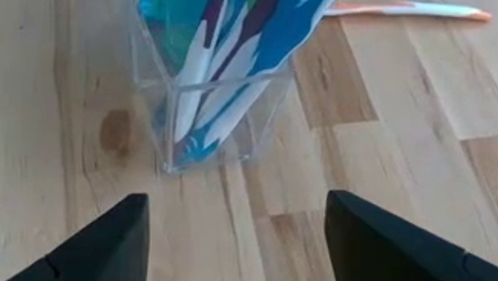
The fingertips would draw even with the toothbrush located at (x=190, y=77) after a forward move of 0.118 meters.
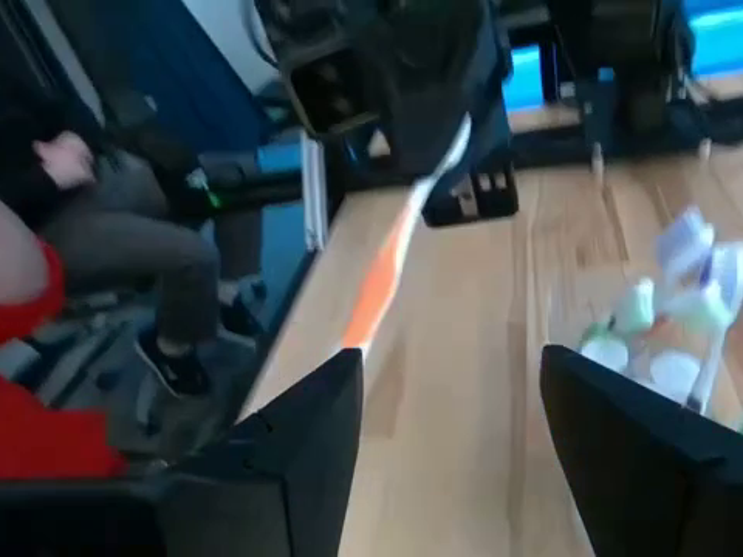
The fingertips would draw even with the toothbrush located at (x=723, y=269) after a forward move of 0.087 meters.
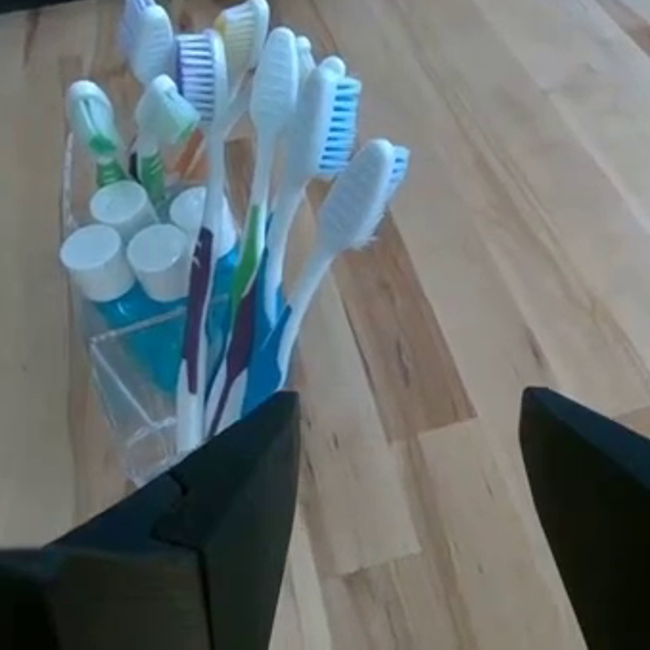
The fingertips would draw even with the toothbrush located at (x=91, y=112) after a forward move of 0.090 meters.
